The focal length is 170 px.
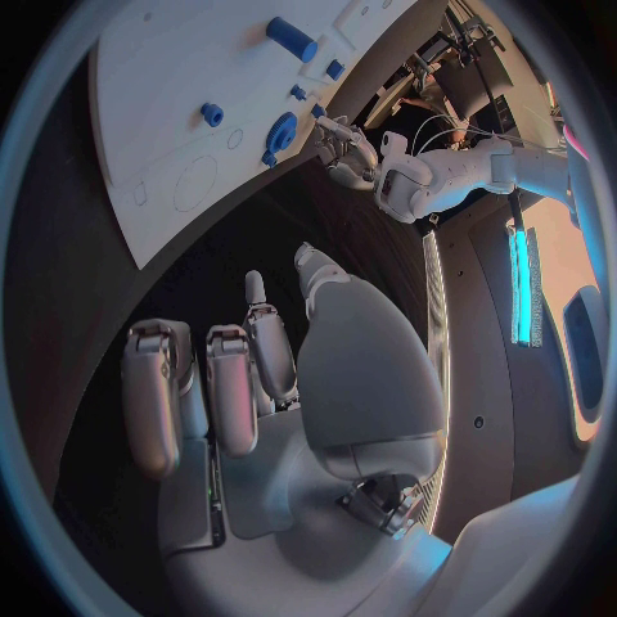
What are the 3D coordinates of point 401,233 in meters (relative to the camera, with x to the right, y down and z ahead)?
(1.136, -0.695, 1.745)

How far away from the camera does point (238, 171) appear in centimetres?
21.3

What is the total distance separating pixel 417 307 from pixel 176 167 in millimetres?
2154

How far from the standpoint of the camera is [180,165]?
4.48 inches

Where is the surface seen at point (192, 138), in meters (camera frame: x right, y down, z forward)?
(-0.096, -0.117, 0.103)

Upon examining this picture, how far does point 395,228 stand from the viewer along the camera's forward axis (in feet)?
5.373

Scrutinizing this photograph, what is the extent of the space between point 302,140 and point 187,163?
0.302m

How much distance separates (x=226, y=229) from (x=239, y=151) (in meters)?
0.161

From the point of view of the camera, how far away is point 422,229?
2.488 meters

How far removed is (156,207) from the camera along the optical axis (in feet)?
0.391

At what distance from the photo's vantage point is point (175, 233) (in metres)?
0.177

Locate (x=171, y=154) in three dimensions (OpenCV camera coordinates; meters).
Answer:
(-0.109, -0.102, 0.097)

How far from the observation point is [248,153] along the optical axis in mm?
199

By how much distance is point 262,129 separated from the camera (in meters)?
0.180

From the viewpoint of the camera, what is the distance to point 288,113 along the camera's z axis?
19.2 cm
